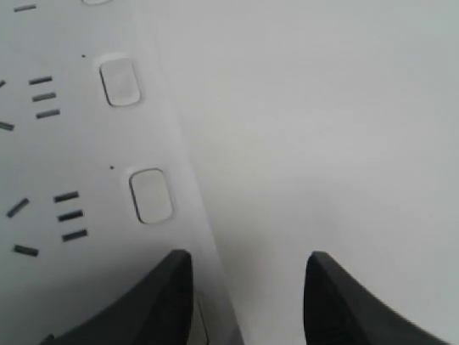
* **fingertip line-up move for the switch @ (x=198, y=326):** 16 millimetres left / 13 millimetres down
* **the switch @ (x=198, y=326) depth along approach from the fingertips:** 7 millimetres
